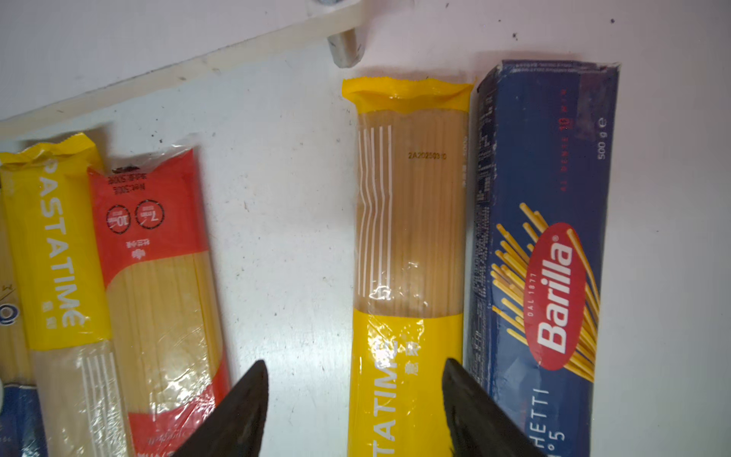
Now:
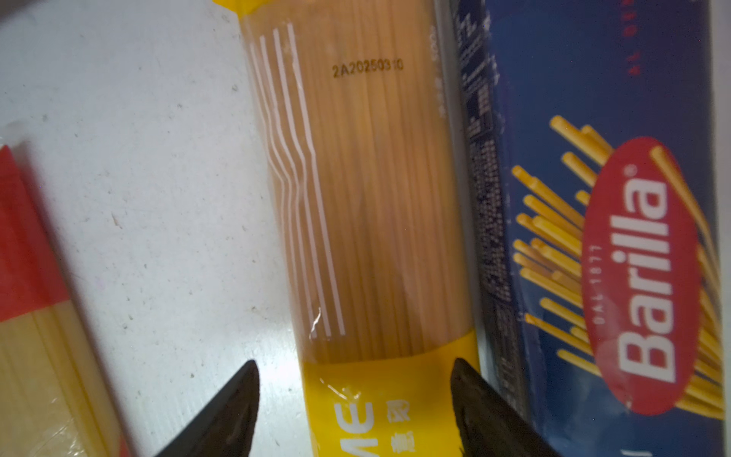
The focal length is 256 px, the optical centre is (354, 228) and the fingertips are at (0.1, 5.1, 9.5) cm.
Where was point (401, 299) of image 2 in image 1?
[423, 287]
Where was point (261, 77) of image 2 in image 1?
[367, 148]
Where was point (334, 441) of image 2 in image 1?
[370, 361]
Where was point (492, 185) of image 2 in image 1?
[485, 231]
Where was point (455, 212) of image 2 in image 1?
[462, 242]
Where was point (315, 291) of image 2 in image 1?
[376, 273]
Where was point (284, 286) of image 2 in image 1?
[347, 267]
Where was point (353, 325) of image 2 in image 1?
[393, 296]
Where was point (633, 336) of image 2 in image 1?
[546, 325]
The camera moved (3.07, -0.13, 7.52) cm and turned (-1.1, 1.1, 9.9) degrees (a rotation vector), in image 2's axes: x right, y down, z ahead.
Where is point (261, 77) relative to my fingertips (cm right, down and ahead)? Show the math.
Match in image 1: (367, 148)
Lens distortion: small
Corrected for the turn = (367, 148) rotated by (1.1, -1.1, -9.9) degrees = (348, 142)
Disparity in x = 348 - 261 = 87 px
Pixels from centre = 348 - 354 = -6 px
Depth = (focal length * move right - pixels from centre * move ahead) / disparity = (256 * 3.07 - (-6) * 7.52) / 87 = (785.92 - (-45.12)) / 87 = 831.04 / 87 = 9.6 cm
Right of the camera ≈ -3.5 cm
Down from the camera ≈ -5.3 cm
From the fingertips = (right, down, depth) - fingertips = (-3.5, -5.3, 9.6) - (0.1, 5.1, 9.5) = (-3.6, -10.4, 0.1) cm
Between the fingers? no
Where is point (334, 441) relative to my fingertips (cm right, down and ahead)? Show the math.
Match in image 1: (370, 361)
Lens distortion: small
Corrected for the turn = (370, 361) rotated by (1.1, -1.1, -9.9) degrees = (387, 350)
Disparity in y = 350 - 441 = -91 px
Pixels from centre = 350 - 228 = 122 px
Depth = (focal length * move down - pixels from centre * move ahead) / disparity = (256 * (-0.13) - 122 * 7.52) / (-91) = (-33.28 - 917.44) / (-91) = -950.72 / (-91) = 10.4 cm
Right of the camera ≈ -0.8 cm
Down from the camera ≈ 8.1 cm
From the fingertips = (right, down, depth) - fingertips = (-0.8, 8.1, 10.4) - (0.1, 5.1, 9.5) = (-0.9, 3.0, 0.9) cm
Between the fingers? no
